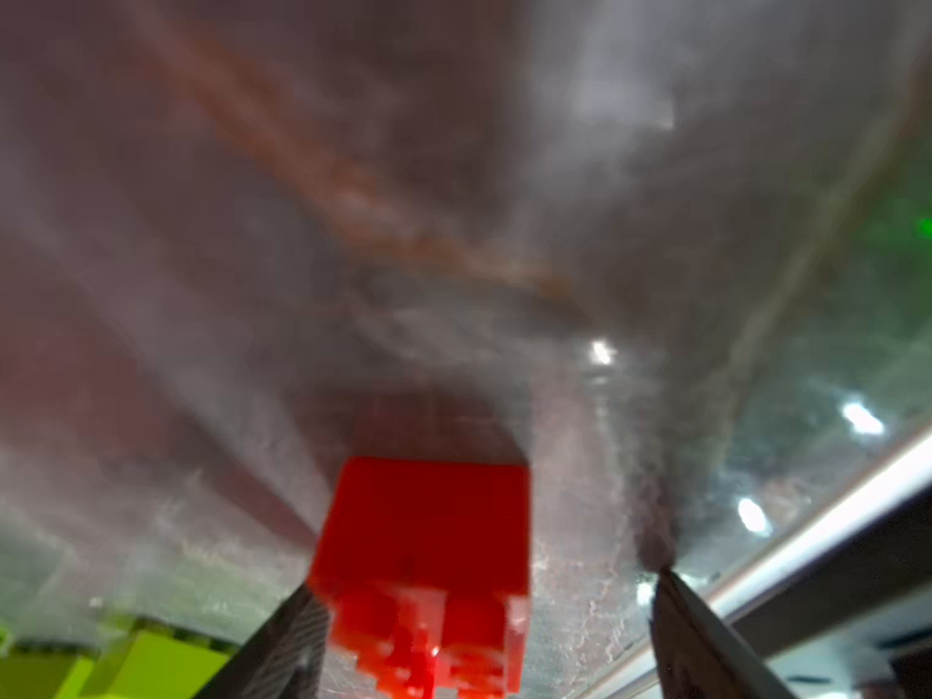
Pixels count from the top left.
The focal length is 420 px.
To face the red block at (420,571) head-on, the hand should translate 0.3 inches to the left and 1.3 inches up.
